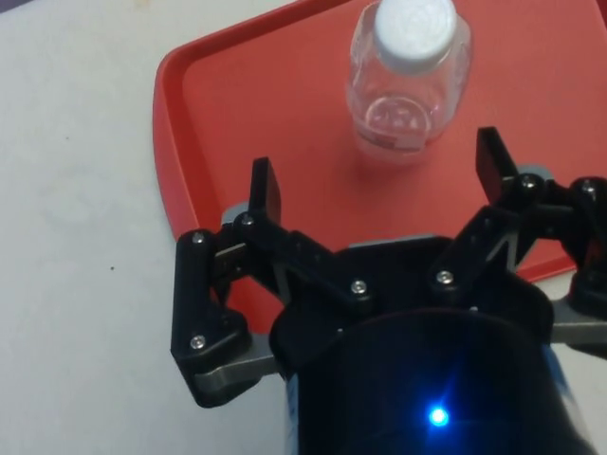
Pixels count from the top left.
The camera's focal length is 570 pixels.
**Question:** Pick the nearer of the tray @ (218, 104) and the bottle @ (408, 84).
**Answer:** The bottle

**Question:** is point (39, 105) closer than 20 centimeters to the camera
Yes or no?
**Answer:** No

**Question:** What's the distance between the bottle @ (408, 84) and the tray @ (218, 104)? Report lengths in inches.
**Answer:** 9.6 inches

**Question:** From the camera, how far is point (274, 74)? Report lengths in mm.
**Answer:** 464 millimeters

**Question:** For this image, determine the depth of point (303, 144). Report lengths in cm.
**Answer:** 46.2 centimeters

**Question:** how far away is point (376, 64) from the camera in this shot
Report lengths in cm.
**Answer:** 25.3 centimeters

